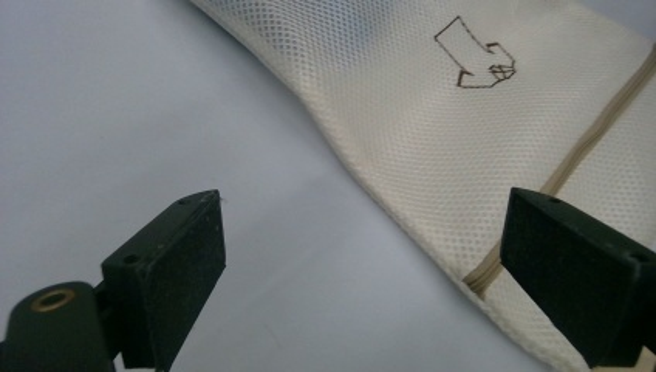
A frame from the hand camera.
- Is the separation between the spot at 184,65 and the camera under 100mm?
= No
- Where along the depth axis is the spot at 509,182, counting from the camera, in mm?
= 203
- Guess how far the spot at 166,110 is from the lens. In mm, please.
= 210
- For this image, is the spot at 559,216 less than 200mm away from the camera?
= Yes
- Looking at this photo, what's the depth of the spot at 330,55, in mm?
= 209
- Would the spot at 430,324 be more than 300mm from the camera in this shot?
= No
